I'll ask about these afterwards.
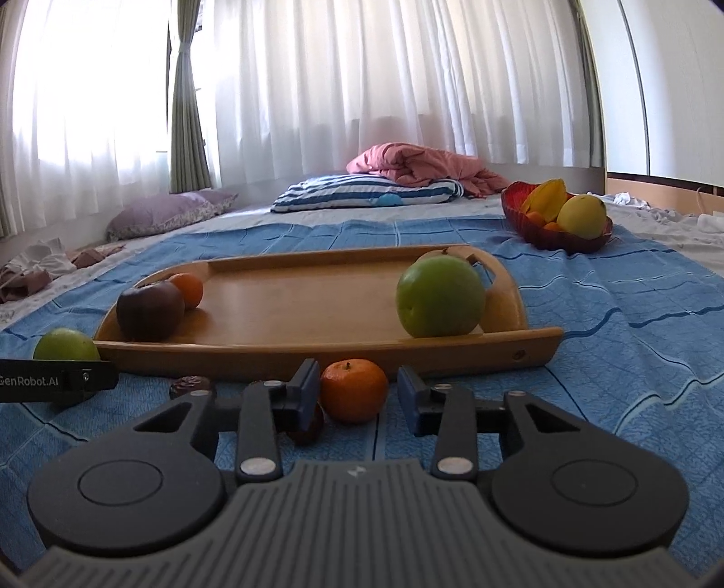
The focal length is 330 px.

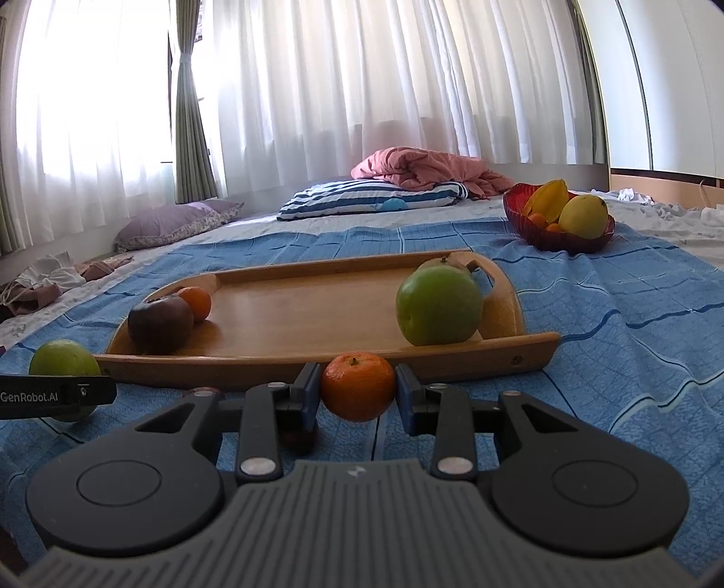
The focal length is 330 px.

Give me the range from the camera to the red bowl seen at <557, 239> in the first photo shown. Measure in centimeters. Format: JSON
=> {"result_cm": 46.5}
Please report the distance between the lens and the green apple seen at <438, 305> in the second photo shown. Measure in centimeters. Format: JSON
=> {"result_cm": 20.7}
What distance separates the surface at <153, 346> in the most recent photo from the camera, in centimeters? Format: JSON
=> {"result_cm": 25.4}
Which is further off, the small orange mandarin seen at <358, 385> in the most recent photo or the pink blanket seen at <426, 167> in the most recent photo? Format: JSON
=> {"result": "pink blanket"}
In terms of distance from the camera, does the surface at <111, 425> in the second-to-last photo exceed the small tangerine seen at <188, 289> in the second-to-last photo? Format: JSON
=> {"result": false}
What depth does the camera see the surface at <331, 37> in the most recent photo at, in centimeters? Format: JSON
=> {"result_cm": 146.3}
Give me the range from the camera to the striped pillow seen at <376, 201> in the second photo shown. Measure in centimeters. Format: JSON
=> {"result_cm": 119.5}
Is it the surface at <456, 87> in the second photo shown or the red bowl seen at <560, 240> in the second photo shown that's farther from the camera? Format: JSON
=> {"result": "surface at <456, 87> in the second photo shown"}
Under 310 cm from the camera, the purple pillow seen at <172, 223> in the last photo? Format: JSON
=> {"result": true}
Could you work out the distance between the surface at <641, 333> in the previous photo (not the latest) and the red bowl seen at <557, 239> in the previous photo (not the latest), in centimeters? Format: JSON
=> {"result_cm": 29.6}
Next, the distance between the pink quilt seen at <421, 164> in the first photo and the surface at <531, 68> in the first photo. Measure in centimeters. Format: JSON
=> {"result_cm": 105.9}
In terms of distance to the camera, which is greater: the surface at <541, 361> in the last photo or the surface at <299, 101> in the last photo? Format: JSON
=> {"result": "surface at <299, 101> in the last photo"}
